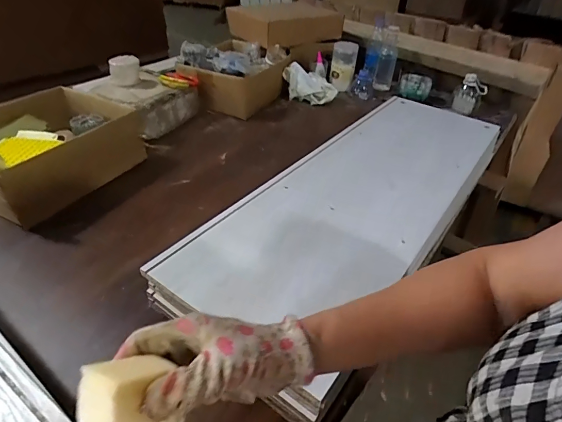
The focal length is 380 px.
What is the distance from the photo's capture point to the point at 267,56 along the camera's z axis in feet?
4.188

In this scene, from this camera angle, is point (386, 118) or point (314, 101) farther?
point (314, 101)

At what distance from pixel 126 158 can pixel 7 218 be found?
264 mm

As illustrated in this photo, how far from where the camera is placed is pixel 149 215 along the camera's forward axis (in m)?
0.711

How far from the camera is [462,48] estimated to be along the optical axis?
113.6 cm

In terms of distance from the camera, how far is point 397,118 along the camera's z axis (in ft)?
3.024

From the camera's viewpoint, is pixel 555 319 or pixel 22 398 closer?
pixel 555 319

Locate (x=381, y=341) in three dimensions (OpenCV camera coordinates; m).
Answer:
(0.085, 0.110, 0.320)

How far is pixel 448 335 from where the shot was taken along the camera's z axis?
0.334m

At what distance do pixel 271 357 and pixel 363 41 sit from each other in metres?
1.333

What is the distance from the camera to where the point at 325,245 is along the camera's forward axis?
57.3 centimetres

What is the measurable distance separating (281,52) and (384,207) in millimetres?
633

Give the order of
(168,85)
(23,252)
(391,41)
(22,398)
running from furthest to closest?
(391,41)
(168,85)
(23,252)
(22,398)

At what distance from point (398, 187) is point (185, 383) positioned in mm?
862

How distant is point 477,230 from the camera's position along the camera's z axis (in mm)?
1725

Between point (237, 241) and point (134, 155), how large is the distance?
1.539ft

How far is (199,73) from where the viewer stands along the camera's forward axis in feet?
3.474

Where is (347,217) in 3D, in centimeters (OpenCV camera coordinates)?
(17.0, 1.8, 96.6)

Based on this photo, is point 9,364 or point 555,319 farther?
point 9,364

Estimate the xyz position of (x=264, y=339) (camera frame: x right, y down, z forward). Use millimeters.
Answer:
(-12, 94, 276)

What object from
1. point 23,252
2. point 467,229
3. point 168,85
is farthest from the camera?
point 467,229

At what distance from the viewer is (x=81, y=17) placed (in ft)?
5.020

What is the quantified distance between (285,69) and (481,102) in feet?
1.948
